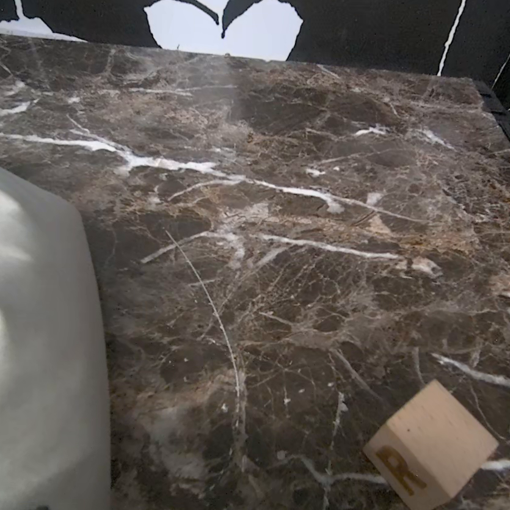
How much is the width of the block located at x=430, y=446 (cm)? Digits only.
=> 4.0
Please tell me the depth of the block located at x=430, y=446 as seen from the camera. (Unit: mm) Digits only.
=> 148
